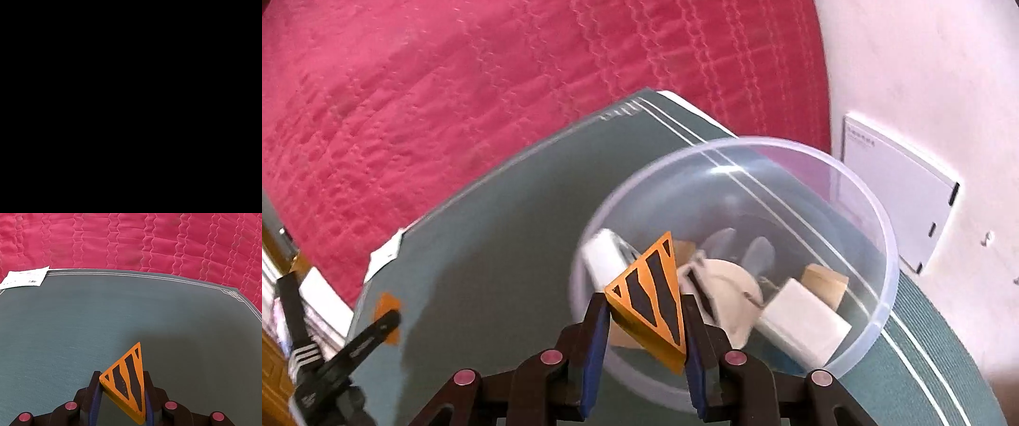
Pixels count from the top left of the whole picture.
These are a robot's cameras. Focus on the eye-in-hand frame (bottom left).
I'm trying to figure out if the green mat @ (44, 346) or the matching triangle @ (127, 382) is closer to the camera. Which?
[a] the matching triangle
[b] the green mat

[a] the matching triangle

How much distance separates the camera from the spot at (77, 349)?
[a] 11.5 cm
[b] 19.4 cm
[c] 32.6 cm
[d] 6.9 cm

[b] 19.4 cm

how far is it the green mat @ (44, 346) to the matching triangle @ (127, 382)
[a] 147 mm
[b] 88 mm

[a] 147 mm

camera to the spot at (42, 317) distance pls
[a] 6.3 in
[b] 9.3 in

[b] 9.3 in

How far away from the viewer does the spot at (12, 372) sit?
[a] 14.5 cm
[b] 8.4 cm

[a] 14.5 cm

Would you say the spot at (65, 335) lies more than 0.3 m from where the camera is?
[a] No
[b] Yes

[a] No

